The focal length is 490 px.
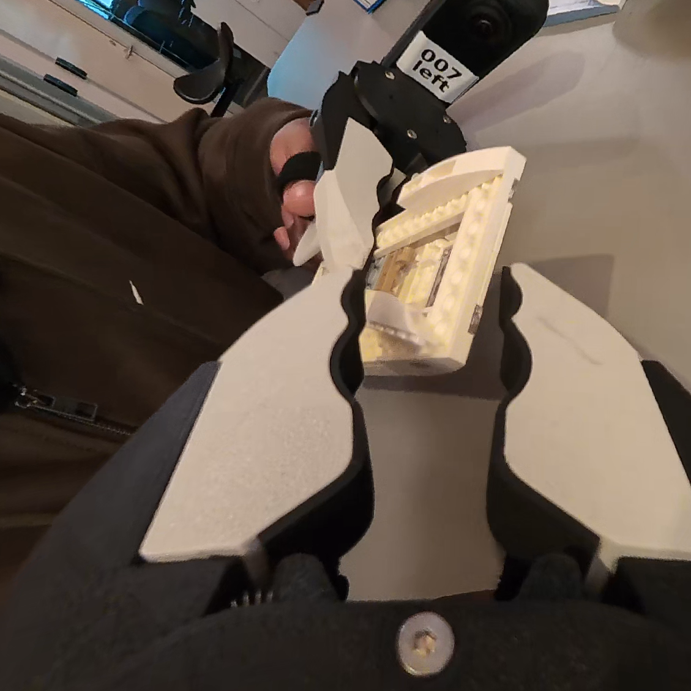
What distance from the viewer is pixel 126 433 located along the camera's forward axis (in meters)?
0.306

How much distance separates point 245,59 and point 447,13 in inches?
175.94

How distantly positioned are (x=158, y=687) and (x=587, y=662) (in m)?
0.041

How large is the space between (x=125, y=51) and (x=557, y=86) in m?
4.285

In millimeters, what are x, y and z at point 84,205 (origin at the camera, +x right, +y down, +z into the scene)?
(-178, -102, 380)

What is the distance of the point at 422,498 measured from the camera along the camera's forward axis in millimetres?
251

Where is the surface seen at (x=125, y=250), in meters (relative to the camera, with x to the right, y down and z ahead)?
(-0.149, -0.070, 0.378)

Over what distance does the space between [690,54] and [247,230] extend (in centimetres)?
32.8

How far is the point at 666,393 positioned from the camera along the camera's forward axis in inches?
3.05

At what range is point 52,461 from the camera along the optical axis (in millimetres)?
278

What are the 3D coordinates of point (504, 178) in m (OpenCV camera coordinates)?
(0.045, -0.047, 0.129)

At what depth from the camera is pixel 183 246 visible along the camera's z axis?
1.347 feet

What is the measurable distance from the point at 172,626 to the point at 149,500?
0.74 inches

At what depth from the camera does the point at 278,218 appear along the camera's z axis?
1.189ft

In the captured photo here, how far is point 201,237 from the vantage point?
433 mm

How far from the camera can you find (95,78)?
10.832 ft

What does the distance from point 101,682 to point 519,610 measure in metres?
0.044

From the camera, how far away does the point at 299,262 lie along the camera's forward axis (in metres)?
0.244
